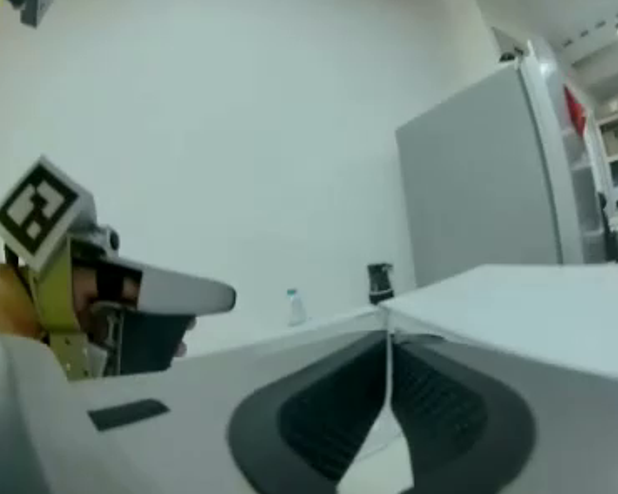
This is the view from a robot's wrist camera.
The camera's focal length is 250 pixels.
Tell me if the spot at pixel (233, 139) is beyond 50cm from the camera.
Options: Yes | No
Yes
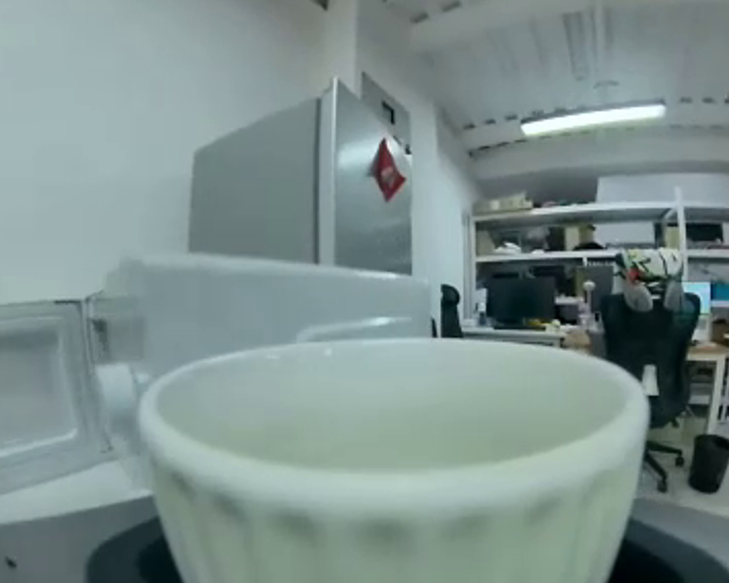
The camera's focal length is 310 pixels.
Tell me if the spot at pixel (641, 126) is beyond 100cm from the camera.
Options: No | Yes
Yes
